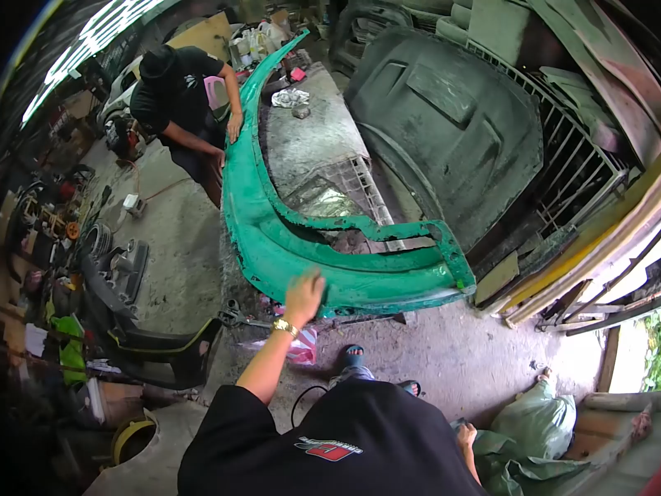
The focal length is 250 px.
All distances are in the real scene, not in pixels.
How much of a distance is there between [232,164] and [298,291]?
839 millimetres

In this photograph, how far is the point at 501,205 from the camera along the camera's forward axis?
104.3 centimetres

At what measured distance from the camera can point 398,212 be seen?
1804 millimetres

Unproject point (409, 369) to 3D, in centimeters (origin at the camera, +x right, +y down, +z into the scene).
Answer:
(44.2, 70.1, 128.9)

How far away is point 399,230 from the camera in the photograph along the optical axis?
50.2cm

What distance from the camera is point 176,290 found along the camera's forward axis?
1854 millimetres

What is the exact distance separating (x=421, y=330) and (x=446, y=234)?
1.106 m

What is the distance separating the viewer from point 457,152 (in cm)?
129.2

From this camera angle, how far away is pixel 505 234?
118.1cm

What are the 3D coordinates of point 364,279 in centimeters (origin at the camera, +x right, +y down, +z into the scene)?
(7.5, 7.1, 56.2)

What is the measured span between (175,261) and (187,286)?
1.333ft

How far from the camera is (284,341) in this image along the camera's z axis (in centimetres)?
49.1

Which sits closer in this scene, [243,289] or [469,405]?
[243,289]

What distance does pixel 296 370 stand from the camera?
141.8cm

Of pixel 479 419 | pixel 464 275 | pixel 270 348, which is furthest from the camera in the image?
pixel 479 419

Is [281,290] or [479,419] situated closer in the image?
[281,290]

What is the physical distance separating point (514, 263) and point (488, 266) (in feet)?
0.663

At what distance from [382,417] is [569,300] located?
57.07 inches

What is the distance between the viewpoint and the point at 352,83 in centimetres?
196.0

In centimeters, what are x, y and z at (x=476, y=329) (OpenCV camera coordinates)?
(87.6, 49.5, 129.1)

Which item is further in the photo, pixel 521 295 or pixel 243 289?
pixel 521 295

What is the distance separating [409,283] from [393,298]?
4.9 centimetres

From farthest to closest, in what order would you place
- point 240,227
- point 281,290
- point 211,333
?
point 211,333
point 240,227
point 281,290
